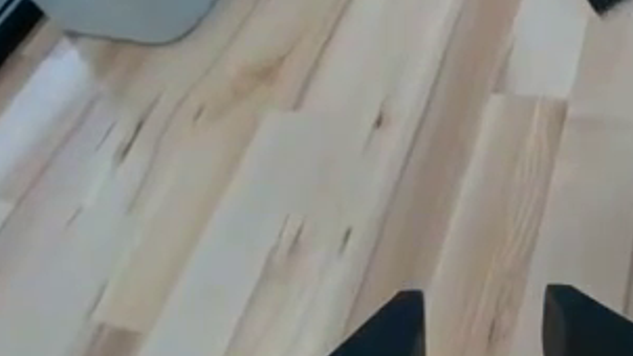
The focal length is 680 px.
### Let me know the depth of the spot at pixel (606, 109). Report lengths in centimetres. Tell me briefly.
The spot at pixel (606, 109) sits 34.2 centimetres from the camera.

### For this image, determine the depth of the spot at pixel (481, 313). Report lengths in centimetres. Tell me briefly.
The depth of the spot at pixel (481, 313) is 29.8 centimetres.

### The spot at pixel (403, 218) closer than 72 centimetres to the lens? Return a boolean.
true

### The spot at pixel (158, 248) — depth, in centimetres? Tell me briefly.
From where the picture was taken, the spot at pixel (158, 248) is about 38.1 centimetres away.

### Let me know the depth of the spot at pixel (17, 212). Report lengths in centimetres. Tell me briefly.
In camera coordinates, the spot at pixel (17, 212) has a depth of 43.0 centimetres.

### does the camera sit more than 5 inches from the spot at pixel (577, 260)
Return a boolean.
true

